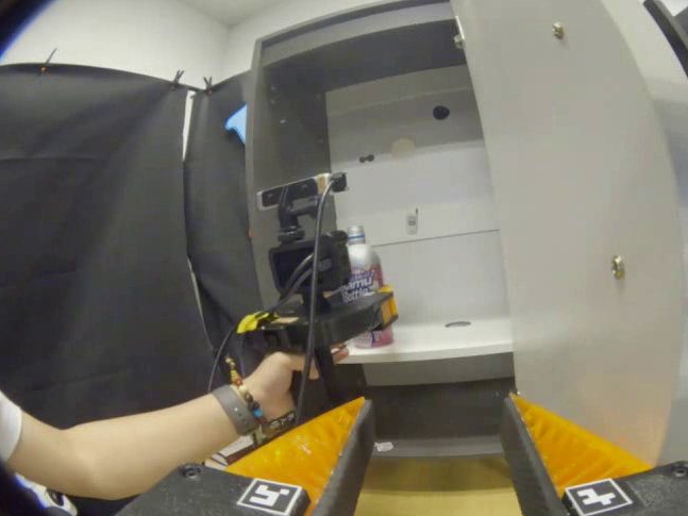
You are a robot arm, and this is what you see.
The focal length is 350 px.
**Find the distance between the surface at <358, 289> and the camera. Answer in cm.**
roughly 52.4 cm

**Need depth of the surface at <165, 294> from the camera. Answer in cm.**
roughly 104.4 cm

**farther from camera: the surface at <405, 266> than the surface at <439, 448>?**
yes

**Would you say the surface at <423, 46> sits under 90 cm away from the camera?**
yes

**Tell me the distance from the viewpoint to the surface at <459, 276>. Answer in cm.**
roughly 67.8 cm

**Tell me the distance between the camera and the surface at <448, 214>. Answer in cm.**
roughly 68.1 cm

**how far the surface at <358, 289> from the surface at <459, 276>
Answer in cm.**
roughly 26.6 cm

